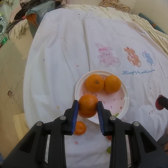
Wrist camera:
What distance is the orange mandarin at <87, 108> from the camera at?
Roughly 11.7 cm.
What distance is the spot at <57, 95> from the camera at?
Roughly 24.2 cm.
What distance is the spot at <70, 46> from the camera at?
Roughly 33.8 cm.
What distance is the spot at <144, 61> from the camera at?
Roughly 37.1 cm.
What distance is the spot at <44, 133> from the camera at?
Roughly 6.3 cm.
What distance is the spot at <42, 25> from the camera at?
Roughly 28.3 cm.
